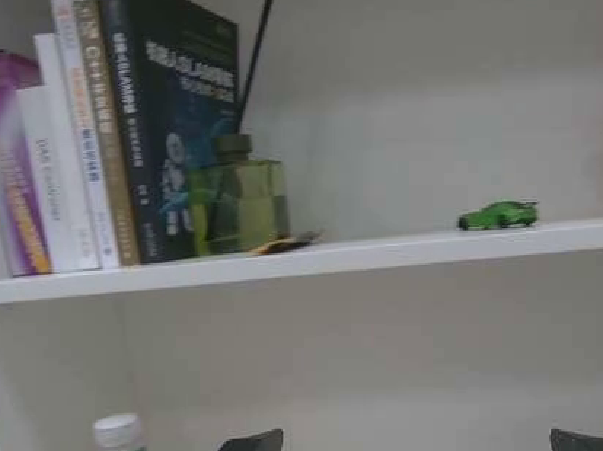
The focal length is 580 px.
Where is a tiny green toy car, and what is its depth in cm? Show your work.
Position in the image: (504, 214)
Edges: (458, 219), (537, 211)
Size in the image = √((537 − 458)² + (219 − 211)²) = 79 px
Physical size ≈ 7.5 cm
Distance = focal length × physical size ÷ size in the image = 580 × 7.5 ÷ 79 = 55.1 cm
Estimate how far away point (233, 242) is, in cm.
57.6
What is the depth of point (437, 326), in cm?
70.4
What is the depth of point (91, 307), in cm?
66.9
